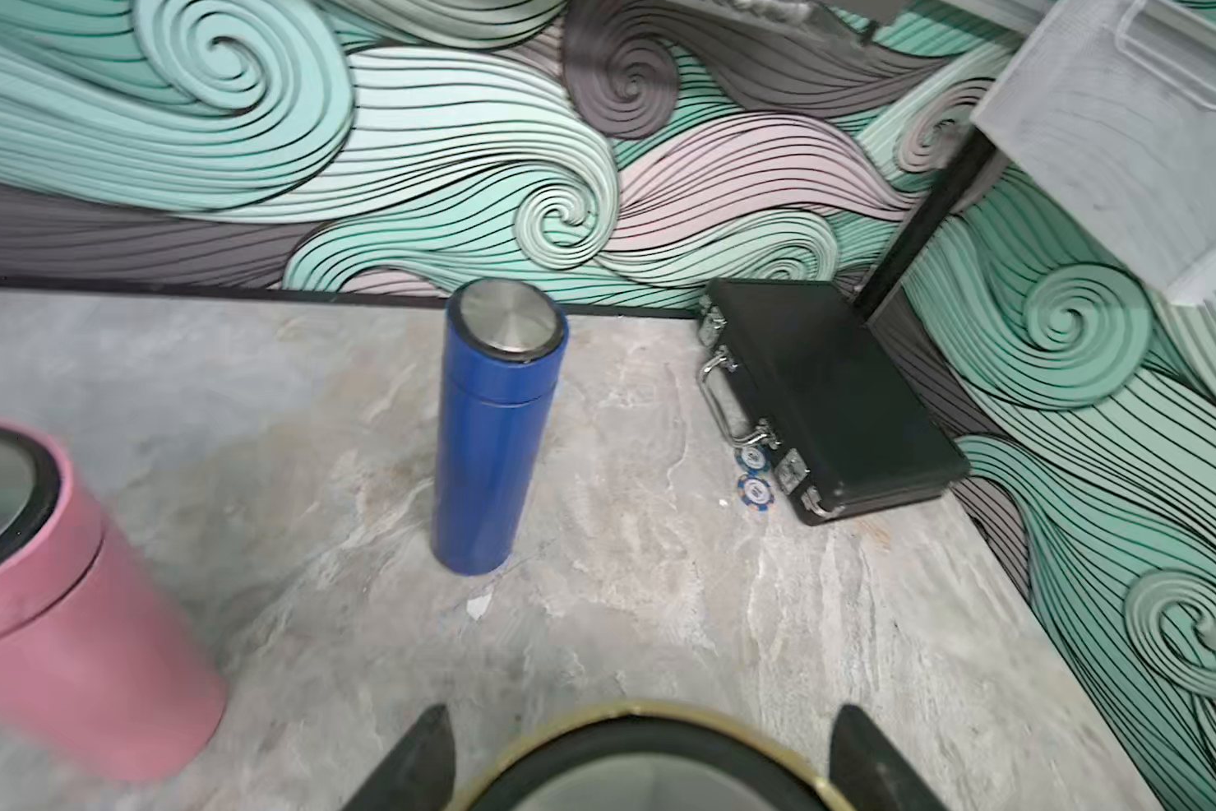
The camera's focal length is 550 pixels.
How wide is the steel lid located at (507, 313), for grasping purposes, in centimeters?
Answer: roughly 6 cm
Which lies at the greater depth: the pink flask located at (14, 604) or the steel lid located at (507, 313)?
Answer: The steel lid is more distant.
